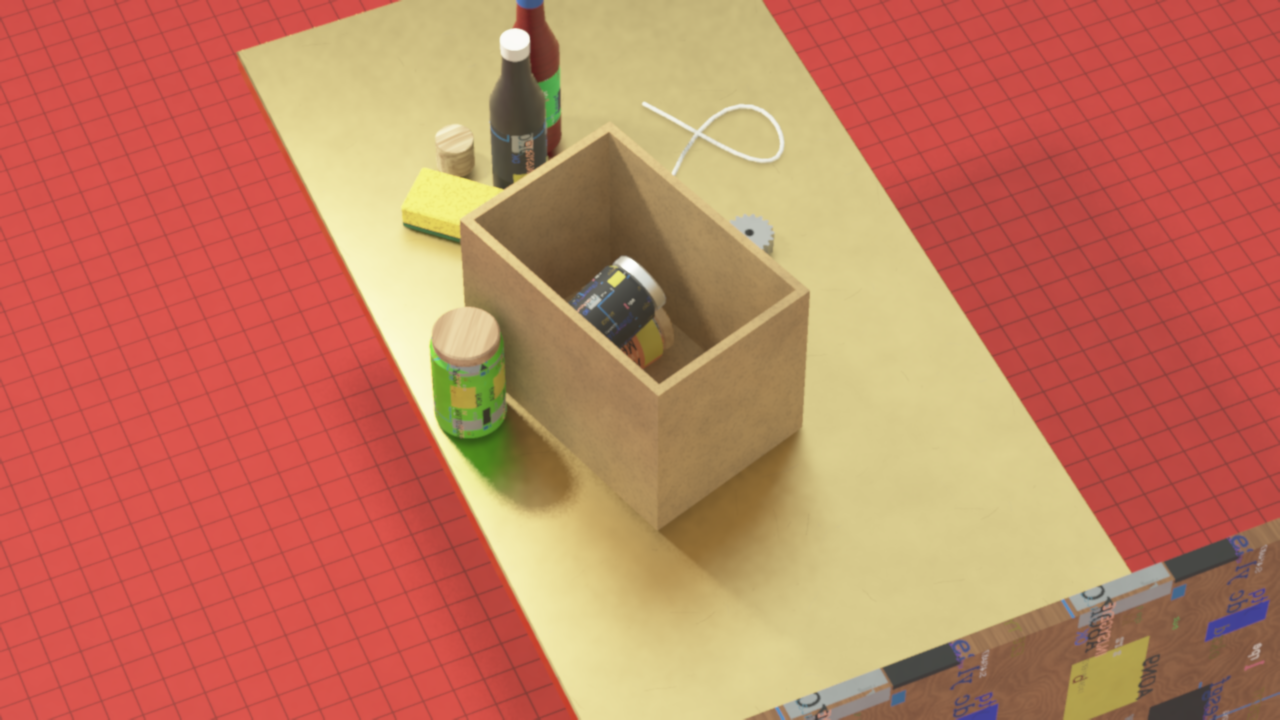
Q: The jar at 620,301 from the sponge at 442,203, distance?
(a) 0.33m
(b) 0.17m
(c) 0.66m
(d) 1.30m
A: a
Q: At what distance from the camera does the jar at 620,301 appear?
(a) 2.32m
(b) 3.67m
(c) 1.46m
(d) 5.81m
A: b
Q: Determine whether the bottle at 516,114 is positioned at a distance of less than 8.3m from the camera.
(a) No
(b) Yes
A: b
